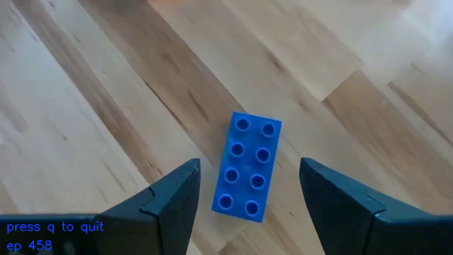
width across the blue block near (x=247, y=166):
3 cm
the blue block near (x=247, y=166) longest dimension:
6 cm
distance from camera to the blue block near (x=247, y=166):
14 cm
